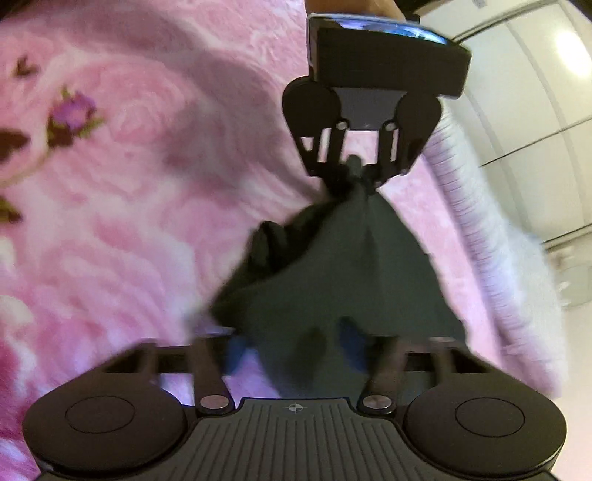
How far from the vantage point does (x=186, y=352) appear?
0.08 metres

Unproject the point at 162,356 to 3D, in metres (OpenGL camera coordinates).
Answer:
(-0.039, -0.030, -0.077)

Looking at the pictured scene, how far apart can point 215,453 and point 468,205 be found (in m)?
0.74

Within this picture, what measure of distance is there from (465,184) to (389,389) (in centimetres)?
69.2

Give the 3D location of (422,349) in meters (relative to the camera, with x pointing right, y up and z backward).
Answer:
(0.044, -0.029, -0.080)

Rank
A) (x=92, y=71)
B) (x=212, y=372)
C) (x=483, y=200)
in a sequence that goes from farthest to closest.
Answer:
(x=483, y=200)
(x=92, y=71)
(x=212, y=372)

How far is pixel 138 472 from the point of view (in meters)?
0.04

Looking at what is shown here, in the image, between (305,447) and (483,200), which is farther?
(483,200)

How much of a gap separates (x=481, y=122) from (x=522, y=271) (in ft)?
3.66

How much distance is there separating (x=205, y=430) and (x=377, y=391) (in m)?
0.04

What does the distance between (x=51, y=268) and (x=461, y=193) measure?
75.1cm

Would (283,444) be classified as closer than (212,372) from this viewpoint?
Yes

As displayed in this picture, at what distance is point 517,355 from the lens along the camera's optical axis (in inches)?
27.10

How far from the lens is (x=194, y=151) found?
15.5 centimetres

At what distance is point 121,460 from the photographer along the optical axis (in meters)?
0.04

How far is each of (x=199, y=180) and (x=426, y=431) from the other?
6.24 inches

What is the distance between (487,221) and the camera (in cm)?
58.3

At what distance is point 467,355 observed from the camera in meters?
0.07

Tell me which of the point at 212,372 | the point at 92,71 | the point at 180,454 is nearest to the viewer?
the point at 180,454

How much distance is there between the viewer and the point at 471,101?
1145 millimetres

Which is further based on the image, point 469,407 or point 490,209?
point 490,209

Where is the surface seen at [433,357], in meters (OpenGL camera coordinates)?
(0.045, -0.030, -0.074)

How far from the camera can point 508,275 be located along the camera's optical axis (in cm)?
61.2
